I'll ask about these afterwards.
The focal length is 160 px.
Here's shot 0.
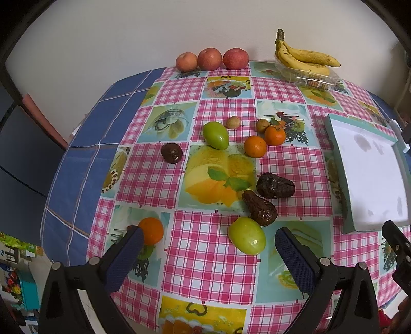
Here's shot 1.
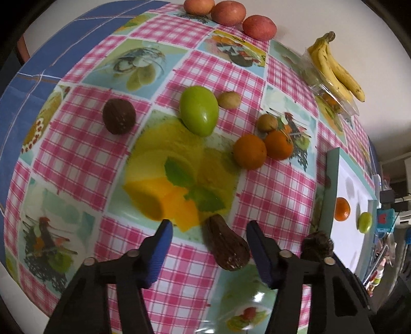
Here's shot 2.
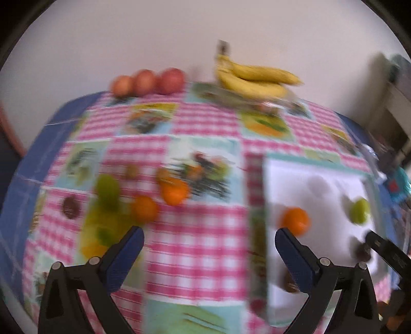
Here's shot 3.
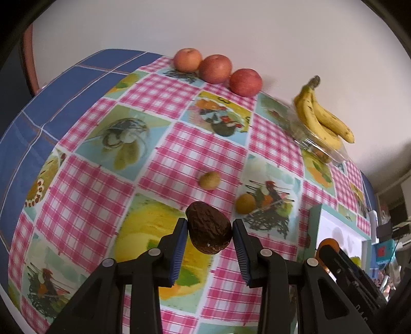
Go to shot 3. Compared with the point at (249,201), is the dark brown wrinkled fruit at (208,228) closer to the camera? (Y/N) Y.
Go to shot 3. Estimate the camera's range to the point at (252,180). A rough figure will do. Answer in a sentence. I'd estimate 228 millimeters.
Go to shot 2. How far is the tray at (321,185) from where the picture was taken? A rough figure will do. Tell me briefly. 225 millimeters or so.
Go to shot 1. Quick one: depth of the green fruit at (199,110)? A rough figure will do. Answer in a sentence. I'd say 131 millimeters.
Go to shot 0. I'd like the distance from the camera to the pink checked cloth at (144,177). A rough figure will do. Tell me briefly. 261 millimeters.
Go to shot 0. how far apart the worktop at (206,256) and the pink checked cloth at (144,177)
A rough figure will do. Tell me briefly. About 168 millimeters, straight-line.
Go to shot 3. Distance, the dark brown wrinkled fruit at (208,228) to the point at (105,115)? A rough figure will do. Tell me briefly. Roughly 248 millimeters.
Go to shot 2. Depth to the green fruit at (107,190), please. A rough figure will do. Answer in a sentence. That's 179 millimeters.
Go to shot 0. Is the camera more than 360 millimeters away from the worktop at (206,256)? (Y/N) N.
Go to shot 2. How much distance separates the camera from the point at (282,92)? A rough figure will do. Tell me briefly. 285 millimeters or so.
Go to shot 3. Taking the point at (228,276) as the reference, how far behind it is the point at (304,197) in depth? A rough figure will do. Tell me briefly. Looks like 82 millimeters.
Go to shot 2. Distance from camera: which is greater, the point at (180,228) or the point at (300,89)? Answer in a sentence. The point at (300,89) is further away.
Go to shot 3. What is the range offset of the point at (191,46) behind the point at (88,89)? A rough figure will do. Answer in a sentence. My estimate is 96 millimeters.
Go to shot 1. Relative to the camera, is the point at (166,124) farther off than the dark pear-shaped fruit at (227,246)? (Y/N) Y.
